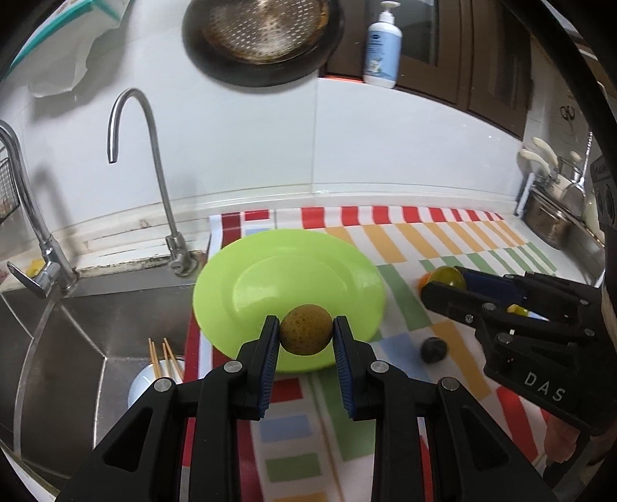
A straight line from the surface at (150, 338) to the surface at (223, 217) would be 0.221 m long.
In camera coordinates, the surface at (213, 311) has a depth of 0.233 m.
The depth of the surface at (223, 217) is 0.370 m.
